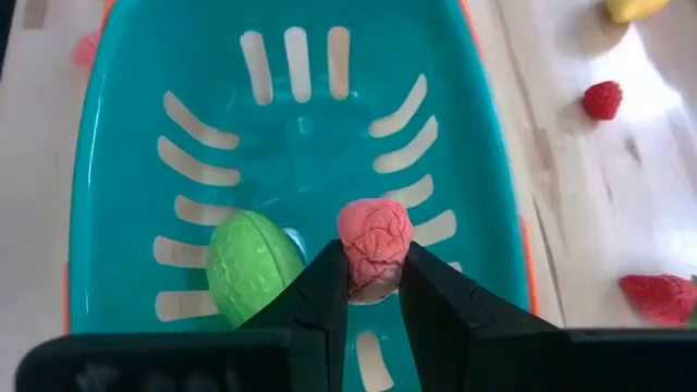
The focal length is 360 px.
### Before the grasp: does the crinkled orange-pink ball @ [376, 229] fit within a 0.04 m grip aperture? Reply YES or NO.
YES

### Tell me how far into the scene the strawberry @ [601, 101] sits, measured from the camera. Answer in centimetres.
24.9

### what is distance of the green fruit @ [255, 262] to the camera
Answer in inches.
6.8

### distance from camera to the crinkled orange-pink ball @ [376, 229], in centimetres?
9.7

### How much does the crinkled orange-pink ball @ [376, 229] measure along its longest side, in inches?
1.1

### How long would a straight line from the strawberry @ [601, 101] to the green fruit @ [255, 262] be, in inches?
10.1

